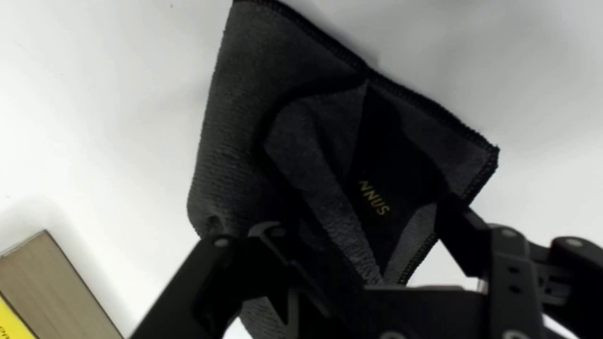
range the surface at (576, 78) to the surface at (468, 40) (inches) = 2.4
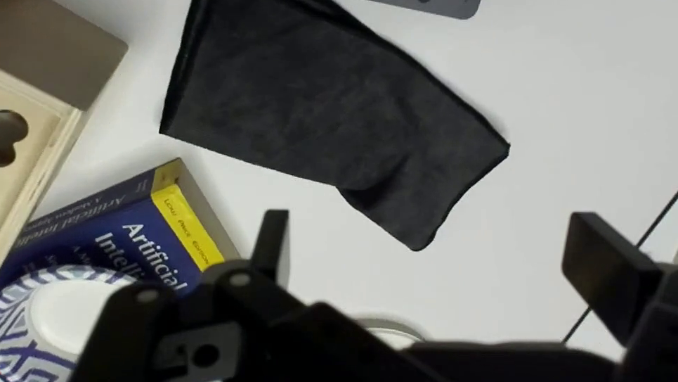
range the surface at (215, 98) to the surface at (484, 28) (inches) = 9.3
